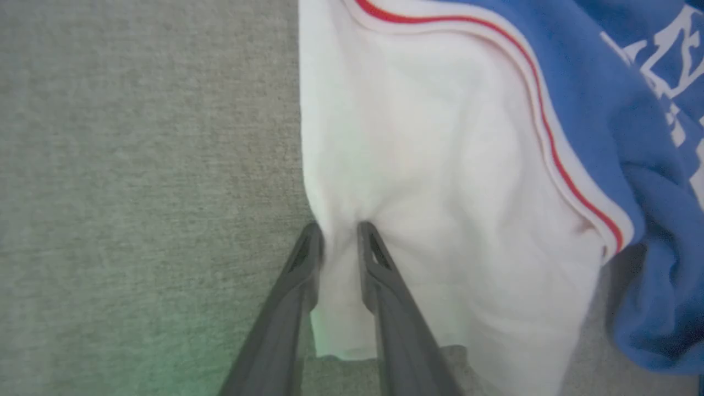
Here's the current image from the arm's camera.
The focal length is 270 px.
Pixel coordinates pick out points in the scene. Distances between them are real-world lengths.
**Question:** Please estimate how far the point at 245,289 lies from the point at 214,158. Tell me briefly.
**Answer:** They're about 4.1 cm apart.

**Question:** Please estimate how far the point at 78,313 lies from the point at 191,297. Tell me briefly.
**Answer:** They're about 3.0 cm apart.

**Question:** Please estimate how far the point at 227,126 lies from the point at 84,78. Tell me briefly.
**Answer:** They're about 4.4 cm apart.

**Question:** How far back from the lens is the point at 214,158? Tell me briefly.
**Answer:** Depth: 8.2 cm.

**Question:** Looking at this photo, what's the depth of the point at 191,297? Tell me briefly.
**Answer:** About 7.7 cm from the camera.

